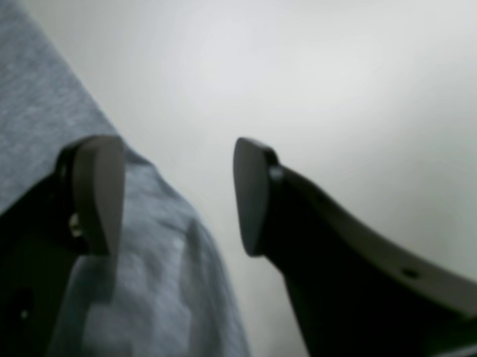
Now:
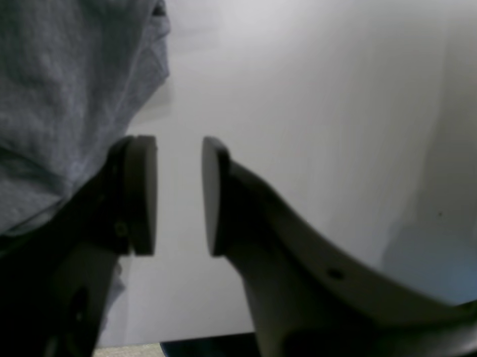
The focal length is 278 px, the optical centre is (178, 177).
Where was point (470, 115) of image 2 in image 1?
out of view
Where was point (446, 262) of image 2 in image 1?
out of view
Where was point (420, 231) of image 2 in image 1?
out of view
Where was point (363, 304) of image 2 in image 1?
on the gripper
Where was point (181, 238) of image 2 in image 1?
out of view
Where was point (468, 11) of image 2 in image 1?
out of view
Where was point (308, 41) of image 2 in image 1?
out of view
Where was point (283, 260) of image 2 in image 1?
on the gripper
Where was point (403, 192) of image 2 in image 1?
out of view
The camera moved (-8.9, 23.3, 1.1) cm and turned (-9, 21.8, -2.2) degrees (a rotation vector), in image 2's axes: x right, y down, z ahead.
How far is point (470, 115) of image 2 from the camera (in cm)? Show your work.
Same point in image 1: out of view, so can't triangulate
Depth by eye: about 35.6 cm
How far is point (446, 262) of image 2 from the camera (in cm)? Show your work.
Same point in image 1: out of view, so can't triangulate
Depth by eye: about 36.8 cm
